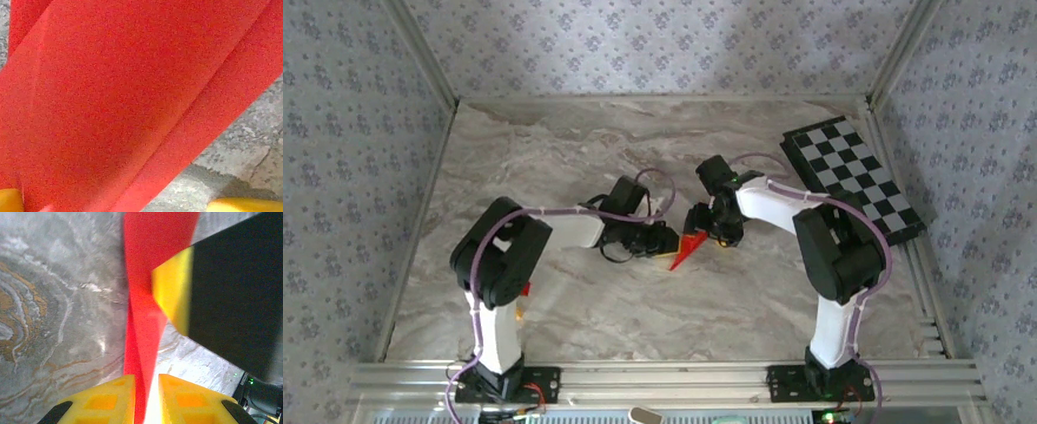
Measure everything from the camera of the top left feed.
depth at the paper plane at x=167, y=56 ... 72 millimeters
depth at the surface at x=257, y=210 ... 78 millimeters
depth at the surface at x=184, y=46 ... 71 millimeters
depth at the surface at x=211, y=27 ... 68 millimeters
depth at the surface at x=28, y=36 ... 76 millimeters
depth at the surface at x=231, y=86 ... 74 millimeters
